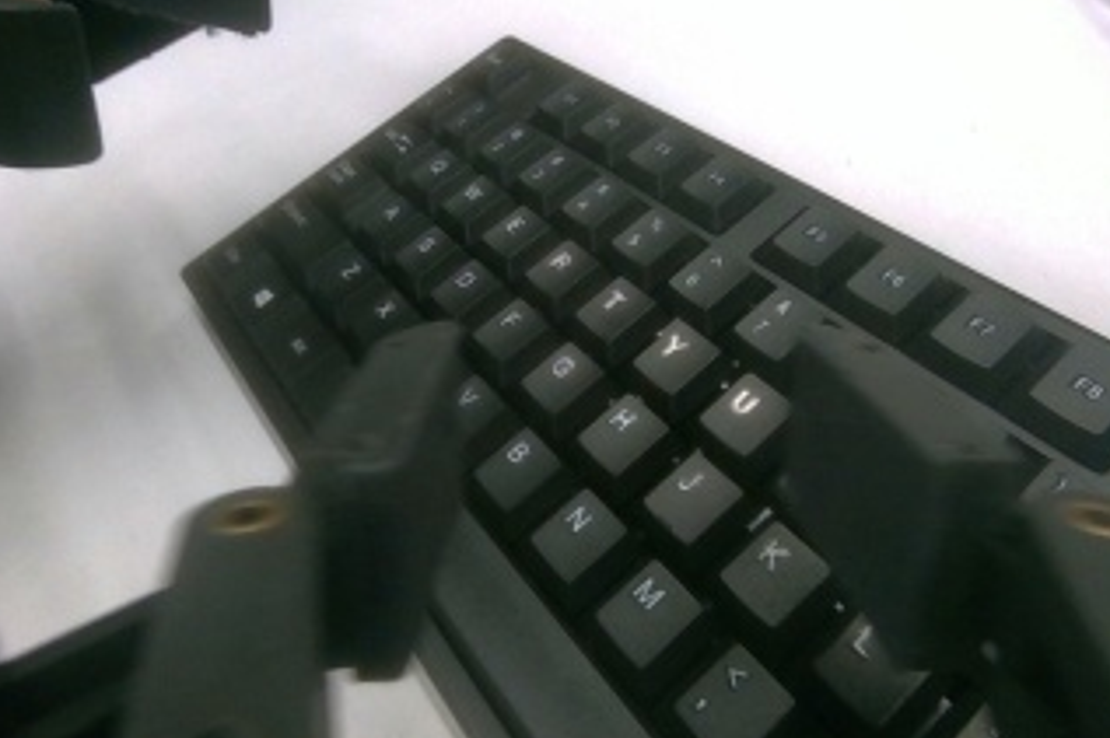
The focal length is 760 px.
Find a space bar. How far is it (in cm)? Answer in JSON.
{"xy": [544, 687], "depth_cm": 12.3}
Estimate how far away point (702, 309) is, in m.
0.157
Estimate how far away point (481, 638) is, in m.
0.131
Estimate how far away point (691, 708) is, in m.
0.114
